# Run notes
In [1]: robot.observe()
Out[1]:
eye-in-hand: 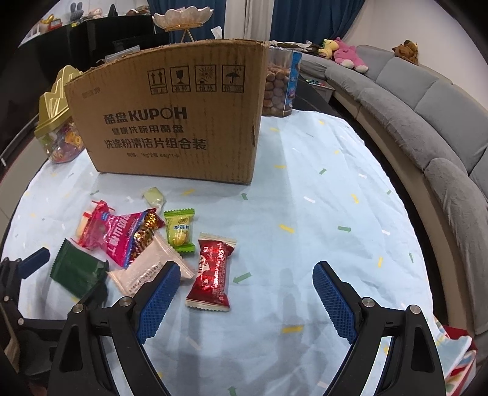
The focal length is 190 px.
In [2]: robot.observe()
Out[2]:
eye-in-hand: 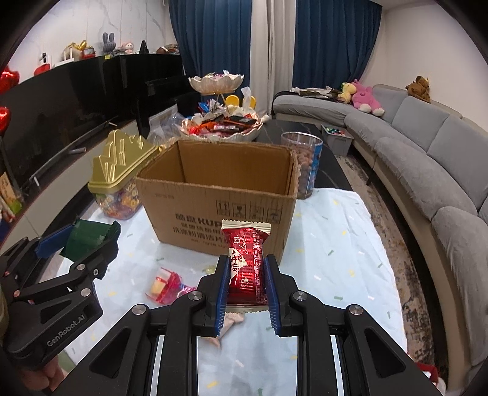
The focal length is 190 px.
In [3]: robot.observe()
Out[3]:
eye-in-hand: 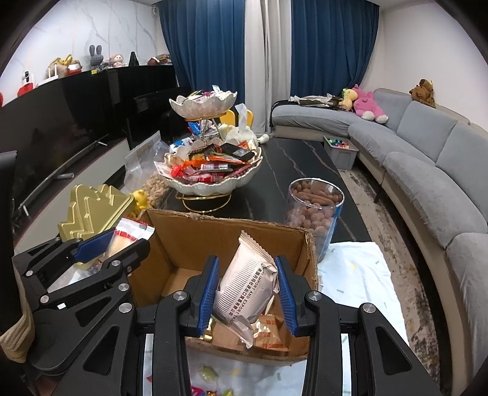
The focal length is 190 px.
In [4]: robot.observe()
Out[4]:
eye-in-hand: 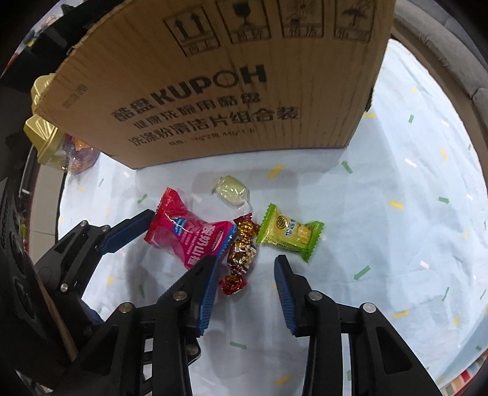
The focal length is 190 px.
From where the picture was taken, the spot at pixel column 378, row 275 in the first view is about 15.0 cm away.
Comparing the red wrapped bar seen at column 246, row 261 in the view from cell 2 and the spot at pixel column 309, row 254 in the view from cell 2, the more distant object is the spot at pixel column 309, row 254 in the view from cell 2.
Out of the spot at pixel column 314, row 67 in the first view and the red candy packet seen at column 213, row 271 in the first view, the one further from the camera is the spot at pixel column 314, row 67 in the first view.
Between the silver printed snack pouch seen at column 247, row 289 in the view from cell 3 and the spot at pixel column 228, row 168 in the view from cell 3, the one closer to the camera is the silver printed snack pouch seen at column 247, row 289 in the view from cell 3.
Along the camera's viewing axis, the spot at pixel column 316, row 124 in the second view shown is 167.8 cm out.
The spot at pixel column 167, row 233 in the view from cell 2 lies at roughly 30.9 cm from the camera.
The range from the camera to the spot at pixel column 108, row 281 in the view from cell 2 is 26.2 cm.
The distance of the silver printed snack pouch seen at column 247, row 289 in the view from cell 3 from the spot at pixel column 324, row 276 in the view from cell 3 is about 27.5 cm.
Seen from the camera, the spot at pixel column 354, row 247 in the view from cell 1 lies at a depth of 16.9 cm.
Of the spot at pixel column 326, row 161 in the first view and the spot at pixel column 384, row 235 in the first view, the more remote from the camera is the spot at pixel column 326, row 161 in the first view.
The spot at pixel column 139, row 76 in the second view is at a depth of 138.0 cm.
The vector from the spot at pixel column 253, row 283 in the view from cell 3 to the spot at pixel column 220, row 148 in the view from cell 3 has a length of 48.4 cm.
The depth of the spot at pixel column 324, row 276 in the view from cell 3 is 31.9 cm.
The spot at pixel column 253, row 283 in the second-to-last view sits 10.1 cm from the camera.
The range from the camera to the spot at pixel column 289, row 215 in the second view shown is 22.1 cm.
